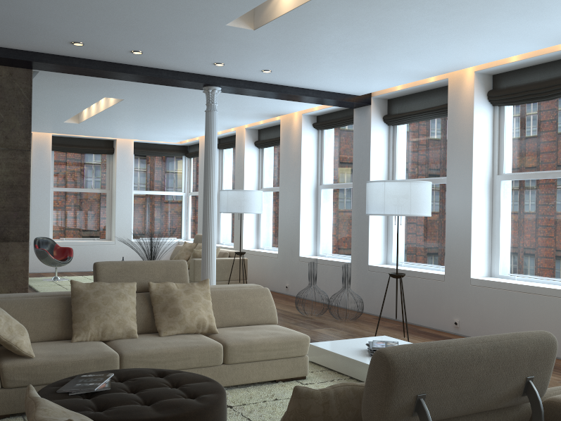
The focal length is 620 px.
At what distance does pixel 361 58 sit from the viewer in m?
6.55

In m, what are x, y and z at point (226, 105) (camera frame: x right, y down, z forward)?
(-0.82, -1.60, 9.47)

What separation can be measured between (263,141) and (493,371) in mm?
9956

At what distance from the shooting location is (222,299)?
5.31m

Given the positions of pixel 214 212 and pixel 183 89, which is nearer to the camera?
pixel 214 212

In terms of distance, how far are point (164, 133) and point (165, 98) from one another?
3982 millimetres

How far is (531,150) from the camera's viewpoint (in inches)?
271

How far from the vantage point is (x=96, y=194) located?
14.2 m

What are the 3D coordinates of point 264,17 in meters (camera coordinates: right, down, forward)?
(-0.14, -1.68, 5.44)

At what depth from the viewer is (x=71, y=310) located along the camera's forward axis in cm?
466

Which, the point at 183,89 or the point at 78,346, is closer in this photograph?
the point at 78,346

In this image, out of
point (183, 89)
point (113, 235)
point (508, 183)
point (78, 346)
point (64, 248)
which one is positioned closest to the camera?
point (78, 346)

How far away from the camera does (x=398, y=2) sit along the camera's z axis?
4842 mm

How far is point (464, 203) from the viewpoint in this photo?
7.18 metres

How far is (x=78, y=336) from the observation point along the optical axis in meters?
4.48

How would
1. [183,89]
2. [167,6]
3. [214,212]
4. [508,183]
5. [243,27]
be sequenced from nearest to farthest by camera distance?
[167,6], [243,27], [508,183], [214,212], [183,89]

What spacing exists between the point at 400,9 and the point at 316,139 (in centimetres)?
540

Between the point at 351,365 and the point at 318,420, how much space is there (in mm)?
3227

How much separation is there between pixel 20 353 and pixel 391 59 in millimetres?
4601

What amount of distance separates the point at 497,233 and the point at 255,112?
4.53 m

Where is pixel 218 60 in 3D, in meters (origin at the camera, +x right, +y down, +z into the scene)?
(-0.67, -1.62, 6.71)

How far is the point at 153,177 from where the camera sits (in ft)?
49.0

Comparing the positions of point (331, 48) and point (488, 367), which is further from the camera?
point (331, 48)
